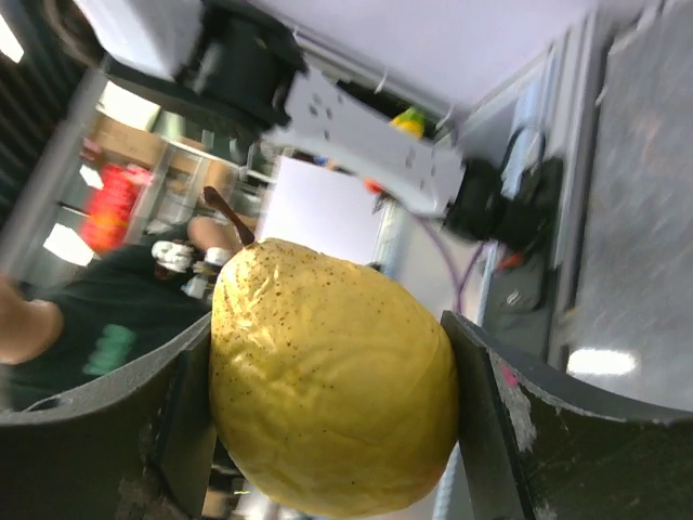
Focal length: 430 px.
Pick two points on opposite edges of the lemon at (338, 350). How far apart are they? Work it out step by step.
Real size ≈ 6.4 cm
Edge pixels: (210, 354), (451, 347)
Apparent size = √((451 - 210)² + (354 - 347)²) = 241 px
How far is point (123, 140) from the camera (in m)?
3.287
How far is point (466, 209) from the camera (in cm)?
44.8
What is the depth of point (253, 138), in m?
0.356
